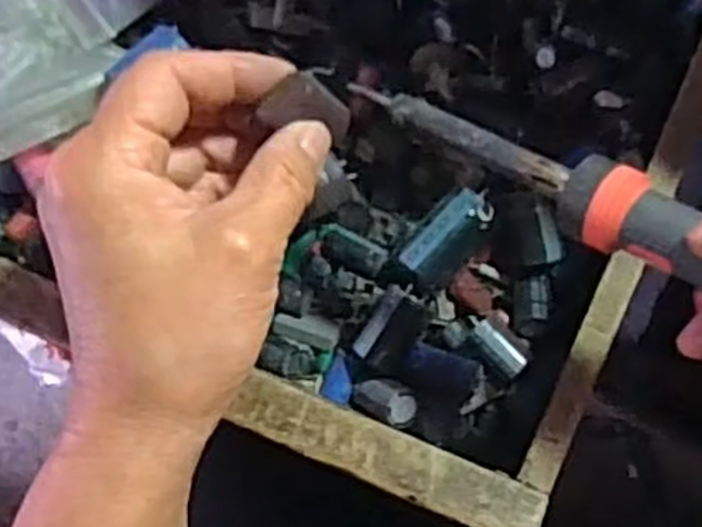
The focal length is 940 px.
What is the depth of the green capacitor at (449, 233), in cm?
37.6
